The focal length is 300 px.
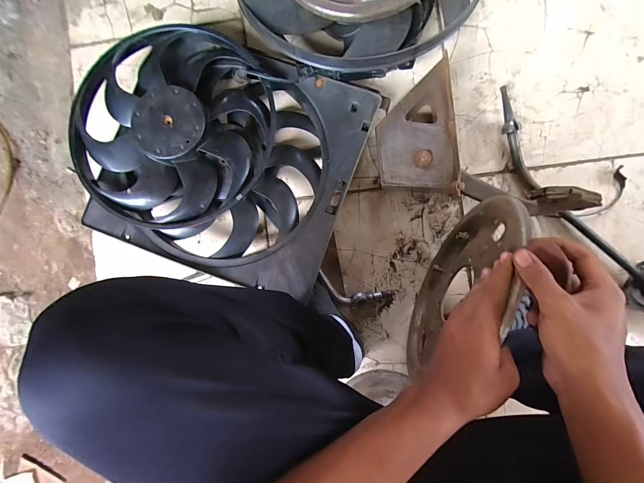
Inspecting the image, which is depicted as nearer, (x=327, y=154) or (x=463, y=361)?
(x=463, y=361)

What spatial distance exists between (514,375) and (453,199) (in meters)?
0.39

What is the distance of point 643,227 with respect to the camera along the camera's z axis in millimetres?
571

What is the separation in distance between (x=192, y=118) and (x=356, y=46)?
11.55 inches

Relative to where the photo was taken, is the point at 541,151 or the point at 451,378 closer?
the point at 451,378

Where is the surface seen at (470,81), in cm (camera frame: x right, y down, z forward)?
(28.8, -31.0, 58.5)

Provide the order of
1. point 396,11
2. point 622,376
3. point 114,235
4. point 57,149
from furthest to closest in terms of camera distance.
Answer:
point 57,149
point 114,235
point 396,11
point 622,376

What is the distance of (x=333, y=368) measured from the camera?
0.50 m

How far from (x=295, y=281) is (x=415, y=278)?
249mm

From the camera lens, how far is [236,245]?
0.58 metres

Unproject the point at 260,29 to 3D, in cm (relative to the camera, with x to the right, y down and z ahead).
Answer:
(-10.3, -35.5, 50.5)

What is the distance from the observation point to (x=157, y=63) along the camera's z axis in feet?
1.75

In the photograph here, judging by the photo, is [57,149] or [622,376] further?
[57,149]

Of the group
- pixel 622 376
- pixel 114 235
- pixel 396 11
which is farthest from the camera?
pixel 114 235

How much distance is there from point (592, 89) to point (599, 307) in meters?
0.53

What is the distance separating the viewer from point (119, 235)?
54.8cm

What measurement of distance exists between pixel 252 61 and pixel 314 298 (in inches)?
17.20

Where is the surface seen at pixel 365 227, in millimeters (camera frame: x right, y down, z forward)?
(89, -29, 619)

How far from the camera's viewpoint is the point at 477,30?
0.58m

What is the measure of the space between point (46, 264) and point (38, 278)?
40 millimetres

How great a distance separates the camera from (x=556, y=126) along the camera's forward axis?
1.891ft

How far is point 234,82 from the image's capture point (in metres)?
0.58

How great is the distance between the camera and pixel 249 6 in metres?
0.49
